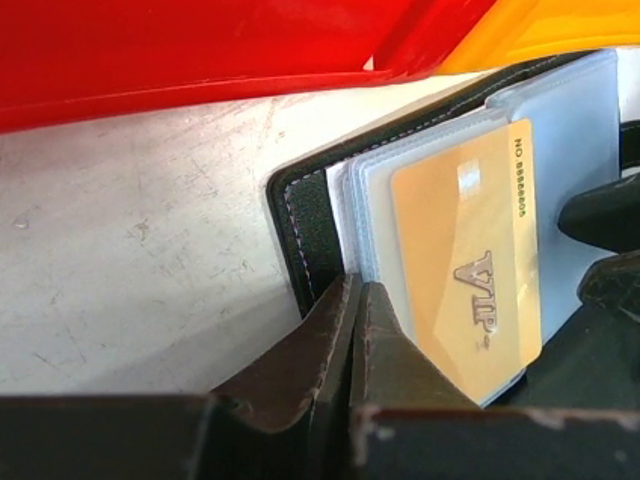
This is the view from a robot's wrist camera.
For the spot at 613,319 and the spot at 533,8, how much farther from the camera is the first? 163 mm
Compute the norm of the vector from the spot at 613,319 to the spot at 533,8. 207 mm
Estimate how far from the lens the spot at 15,284 is. 107 mm
